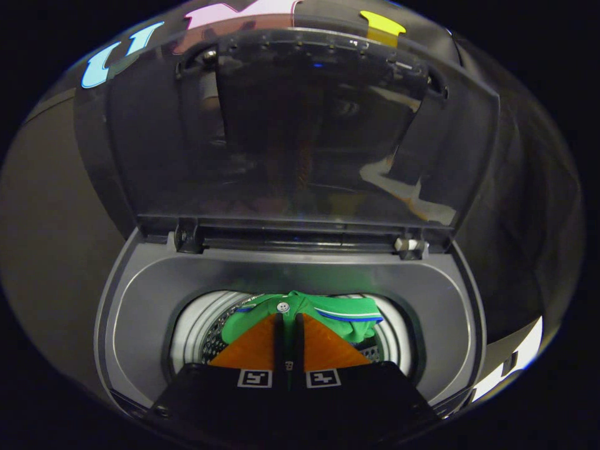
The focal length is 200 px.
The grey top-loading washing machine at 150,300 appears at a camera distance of 16.1 cm.
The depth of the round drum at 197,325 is 19.0 cm.
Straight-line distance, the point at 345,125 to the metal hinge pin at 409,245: 14.6 cm.
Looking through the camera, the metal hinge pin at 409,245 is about 19.1 cm away.
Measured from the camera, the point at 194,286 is 19.8 cm away.
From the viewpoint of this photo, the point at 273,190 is 17.9 cm away.
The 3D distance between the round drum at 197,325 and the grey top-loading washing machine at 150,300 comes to 6.5 cm.
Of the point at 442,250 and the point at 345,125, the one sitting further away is the point at 442,250.
